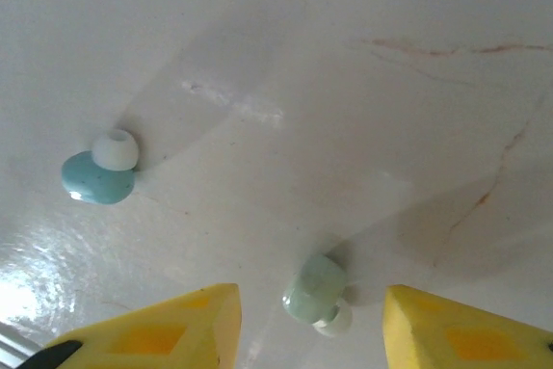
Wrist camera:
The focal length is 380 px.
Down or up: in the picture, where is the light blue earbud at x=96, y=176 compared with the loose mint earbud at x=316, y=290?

up

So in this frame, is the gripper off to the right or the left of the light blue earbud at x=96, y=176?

right

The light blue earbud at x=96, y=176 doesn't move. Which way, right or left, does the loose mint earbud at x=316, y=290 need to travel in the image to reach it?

left

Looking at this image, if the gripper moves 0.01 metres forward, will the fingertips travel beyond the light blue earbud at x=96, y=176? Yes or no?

no

